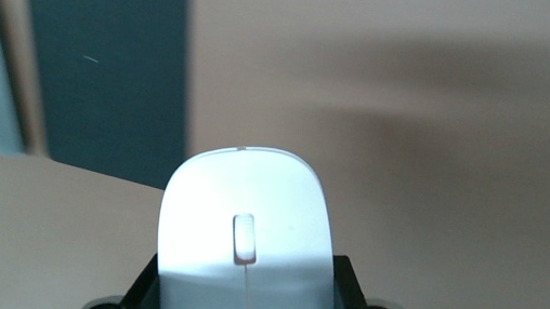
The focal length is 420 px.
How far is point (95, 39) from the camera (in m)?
0.356
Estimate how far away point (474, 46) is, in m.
0.270
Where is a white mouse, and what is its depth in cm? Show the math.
Location: (246, 272)
Edges: (158, 261), (331, 256)
Span in pixels = √((331 - 158)² + (261 - 256)²) = 173 px
Actual span ≈ 5.8 cm
Distance = focal length × actual span / span in pixels = 420 × 5.8 / 173 = 14.1 cm
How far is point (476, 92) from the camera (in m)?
0.279
